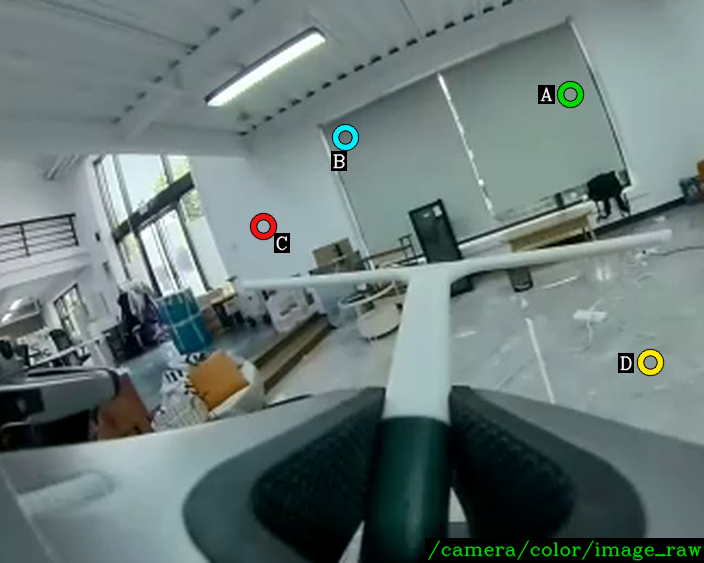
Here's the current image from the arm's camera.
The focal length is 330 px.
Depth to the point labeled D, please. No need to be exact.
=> Looking through the camera, the point labeled D is about 1.2 m away.
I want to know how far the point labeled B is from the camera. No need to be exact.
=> The point labeled B sits 4.3 m from the camera.
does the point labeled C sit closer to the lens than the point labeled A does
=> No
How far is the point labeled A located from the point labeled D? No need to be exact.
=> Going straight from the point labeled A to the point labeled D covers 3.5 m.
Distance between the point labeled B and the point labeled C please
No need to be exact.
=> Going straight from the point labeled B to the point labeled C covers 1.9 m.
